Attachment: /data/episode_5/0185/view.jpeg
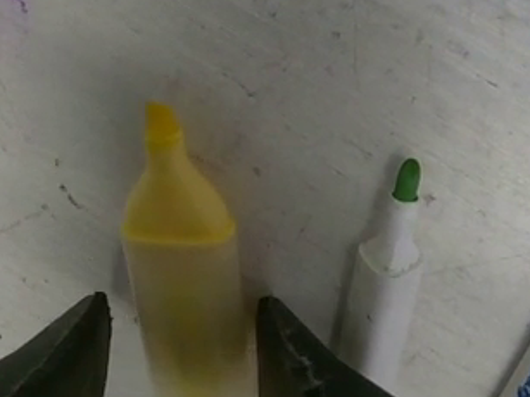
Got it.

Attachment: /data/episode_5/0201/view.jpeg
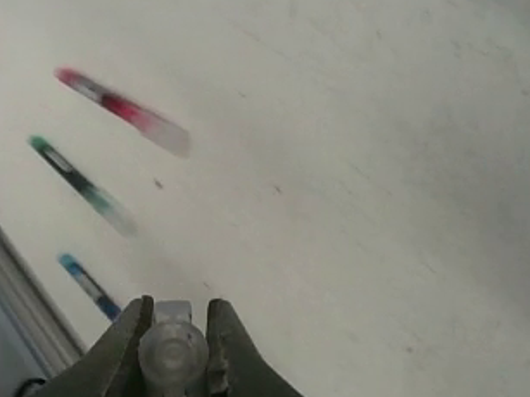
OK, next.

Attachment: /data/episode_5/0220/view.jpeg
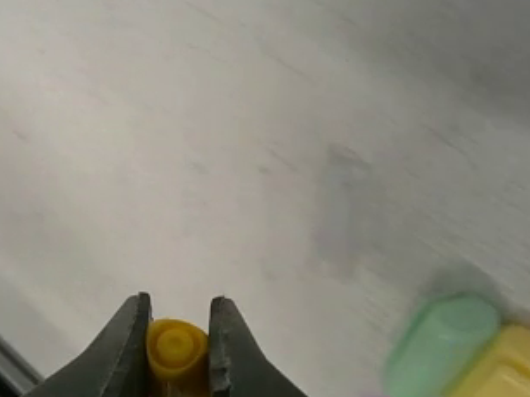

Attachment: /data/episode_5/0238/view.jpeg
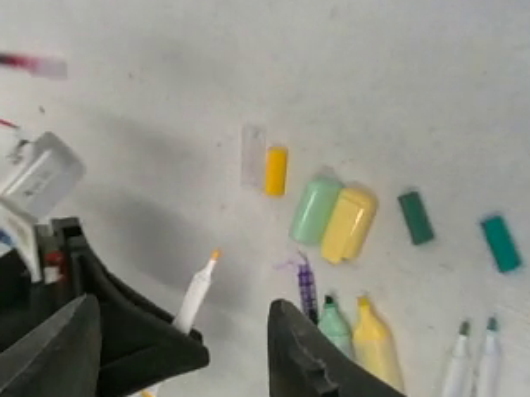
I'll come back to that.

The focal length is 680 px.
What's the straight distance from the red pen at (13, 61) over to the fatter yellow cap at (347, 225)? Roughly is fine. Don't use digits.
Thirty-four centimetres.
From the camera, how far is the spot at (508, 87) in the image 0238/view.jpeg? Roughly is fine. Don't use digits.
Thirty-seven centimetres.
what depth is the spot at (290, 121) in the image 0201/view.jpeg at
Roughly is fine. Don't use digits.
Thirty-one centimetres.
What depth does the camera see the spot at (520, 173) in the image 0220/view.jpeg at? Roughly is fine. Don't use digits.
Nineteen centimetres.
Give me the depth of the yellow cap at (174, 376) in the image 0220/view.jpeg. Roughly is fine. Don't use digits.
Twelve centimetres.
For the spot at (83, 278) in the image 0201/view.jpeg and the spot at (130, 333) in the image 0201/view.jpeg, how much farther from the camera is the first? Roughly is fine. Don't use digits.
Forty centimetres.
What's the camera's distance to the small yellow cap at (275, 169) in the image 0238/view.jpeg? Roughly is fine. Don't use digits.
Forty-five centimetres.
